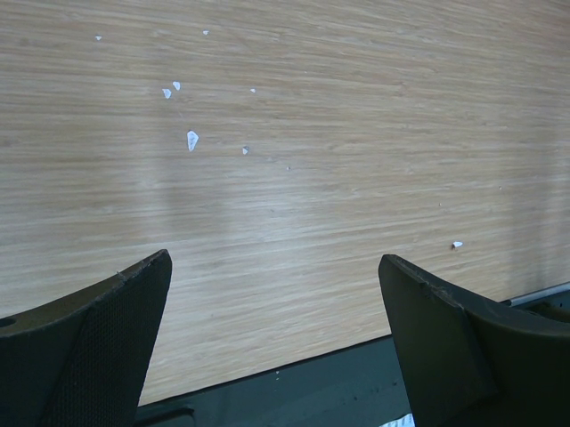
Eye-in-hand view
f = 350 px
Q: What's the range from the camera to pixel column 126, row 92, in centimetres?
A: Around 26.8 centimetres.
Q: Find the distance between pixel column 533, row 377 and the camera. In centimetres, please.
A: Around 6.2 centimetres.
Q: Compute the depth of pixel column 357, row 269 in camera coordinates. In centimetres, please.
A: Around 37.8 centimetres.
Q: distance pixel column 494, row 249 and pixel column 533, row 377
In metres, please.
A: Around 0.478 metres.
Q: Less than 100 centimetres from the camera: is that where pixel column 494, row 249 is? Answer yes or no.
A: Yes.
